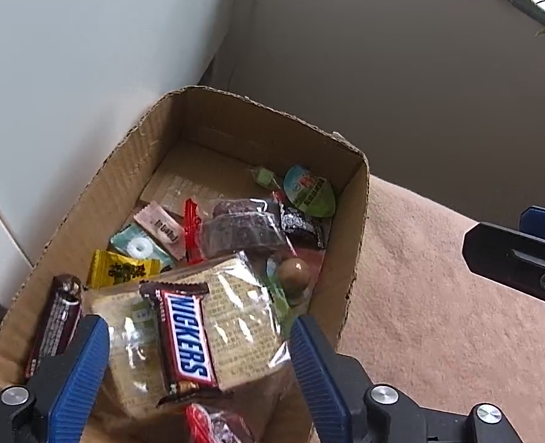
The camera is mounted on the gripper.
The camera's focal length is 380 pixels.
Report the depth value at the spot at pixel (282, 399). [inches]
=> 8.8 inches
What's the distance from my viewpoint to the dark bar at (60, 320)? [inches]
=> 7.3 inches
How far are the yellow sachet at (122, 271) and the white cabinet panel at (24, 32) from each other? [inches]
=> 6.4 inches
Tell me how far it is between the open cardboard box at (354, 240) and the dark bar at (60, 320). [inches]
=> 7.6 inches
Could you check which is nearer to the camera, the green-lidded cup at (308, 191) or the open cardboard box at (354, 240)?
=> the open cardboard box
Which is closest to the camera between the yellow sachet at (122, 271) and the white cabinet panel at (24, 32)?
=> the white cabinet panel
